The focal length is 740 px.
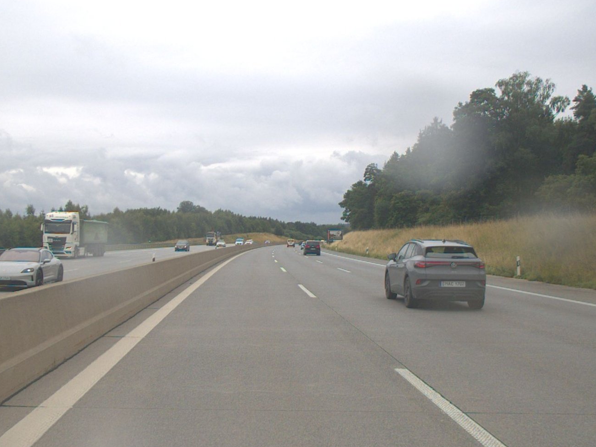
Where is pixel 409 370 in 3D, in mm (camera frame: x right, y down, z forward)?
(1344, 1699, 9030)

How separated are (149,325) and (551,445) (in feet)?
28.2

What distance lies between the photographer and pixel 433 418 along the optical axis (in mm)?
6515

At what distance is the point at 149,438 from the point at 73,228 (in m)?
59.6

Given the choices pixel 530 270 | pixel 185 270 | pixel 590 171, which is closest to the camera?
pixel 185 270

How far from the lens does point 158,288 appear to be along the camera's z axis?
19.1 meters

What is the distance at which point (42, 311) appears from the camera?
8525mm

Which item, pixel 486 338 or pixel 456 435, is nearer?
pixel 456 435

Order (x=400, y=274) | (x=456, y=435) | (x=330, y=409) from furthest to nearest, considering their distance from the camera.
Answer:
(x=400, y=274), (x=330, y=409), (x=456, y=435)

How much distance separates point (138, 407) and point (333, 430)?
1.83m

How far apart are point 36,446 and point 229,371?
351 cm

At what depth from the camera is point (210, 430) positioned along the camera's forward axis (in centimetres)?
594

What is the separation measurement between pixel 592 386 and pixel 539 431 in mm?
2423

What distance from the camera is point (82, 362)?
9.00 m

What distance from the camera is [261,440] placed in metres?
5.74

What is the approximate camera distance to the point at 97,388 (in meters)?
7.48

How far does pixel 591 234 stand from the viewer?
42.8m

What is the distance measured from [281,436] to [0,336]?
3047 millimetres

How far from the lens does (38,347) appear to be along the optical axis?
8.15m

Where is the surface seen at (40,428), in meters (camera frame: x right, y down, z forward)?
(-2.06, 1.57, 5.83)

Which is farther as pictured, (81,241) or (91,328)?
(81,241)

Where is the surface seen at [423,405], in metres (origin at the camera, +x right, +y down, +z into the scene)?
(1.18, 1.64, 7.05)

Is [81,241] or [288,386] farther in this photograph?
[81,241]
